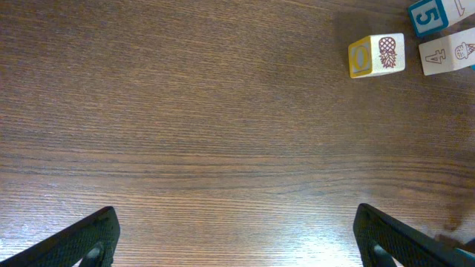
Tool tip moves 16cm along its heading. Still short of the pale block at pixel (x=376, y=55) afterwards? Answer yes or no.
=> no
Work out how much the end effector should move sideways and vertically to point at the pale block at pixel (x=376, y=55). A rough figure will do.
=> 11cm right, 4cm up
